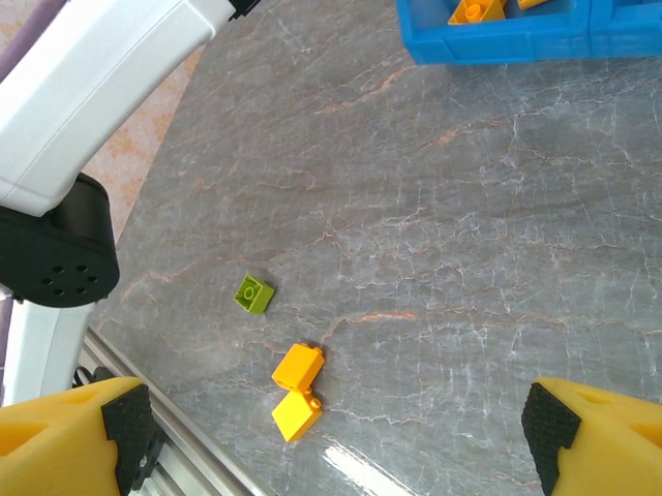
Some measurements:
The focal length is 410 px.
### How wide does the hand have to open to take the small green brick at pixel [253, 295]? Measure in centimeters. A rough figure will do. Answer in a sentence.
The span of the small green brick at pixel [253, 295] from edge to edge is 4 centimeters.

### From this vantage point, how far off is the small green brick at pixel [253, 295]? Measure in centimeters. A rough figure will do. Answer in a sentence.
The distance between the lens and the small green brick at pixel [253, 295] is 43 centimeters.

